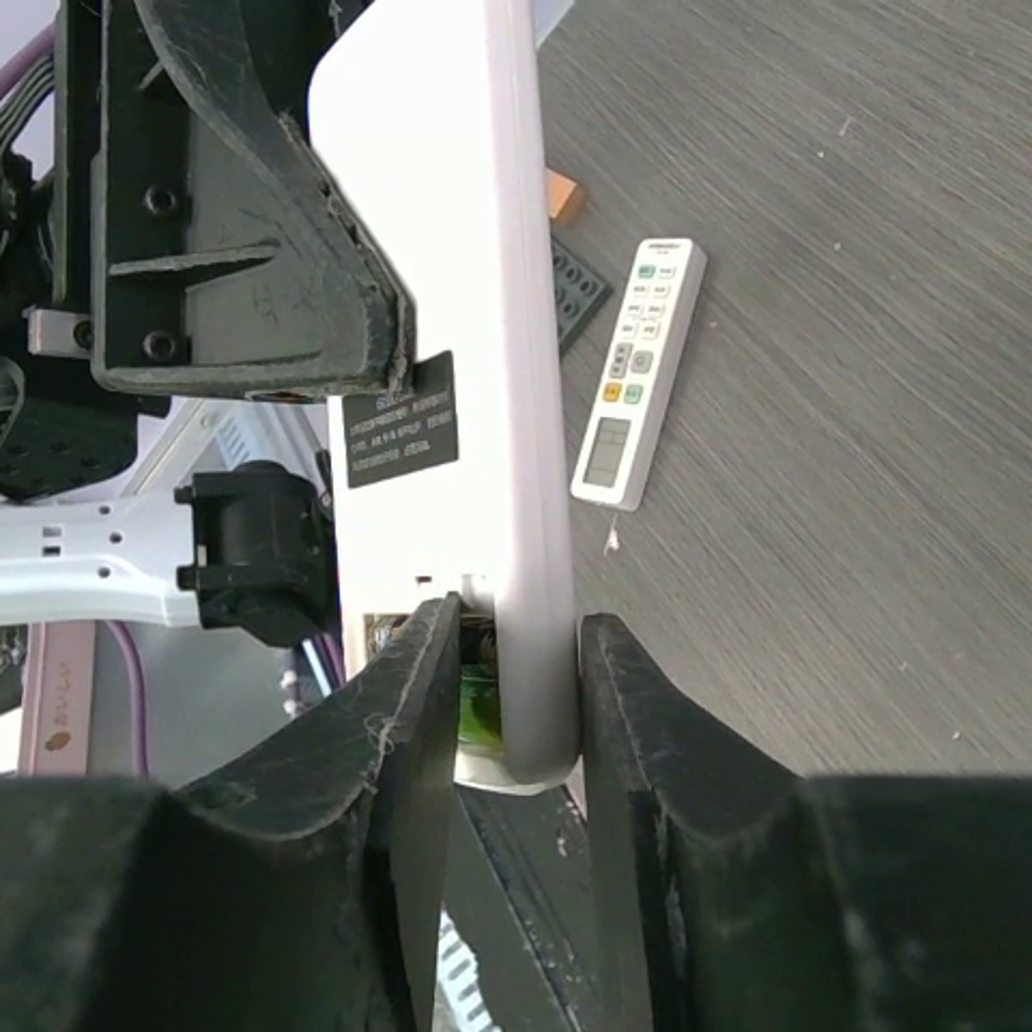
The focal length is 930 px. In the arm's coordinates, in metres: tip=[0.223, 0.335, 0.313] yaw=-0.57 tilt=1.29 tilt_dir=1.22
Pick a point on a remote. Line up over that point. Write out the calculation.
Remote: at (669, 259)
Going straight down, the gripper lands at: (973, 756)
Gap right in the image ≈ -0.110 m
Gap up in the image ≈ 0.264 m
Image right, in the arm's axes = (cos(yaw), sin(yaw)) = (cos(-0.57), sin(-0.57)) = (0.842, -0.540)
Image up, in the arm's axes = (-sin(yaw), cos(yaw)) = (0.540, 0.842)
Move = gap right * image right + gap up * image up = -0.110 * (0.842, -0.540) + 0.264 * (0.540, 0.842) = (0.050, 0.282) m
Target = tip + move = (0.223, 0.335) + (0.050, 0.282) = (0.273, 0.617) m
Distance to move = sqrt(0.050^2 + 0.282^2) = 0.286 m
Lined up before the move (within 0.02 m)? 0.286 >= 0.02, so no
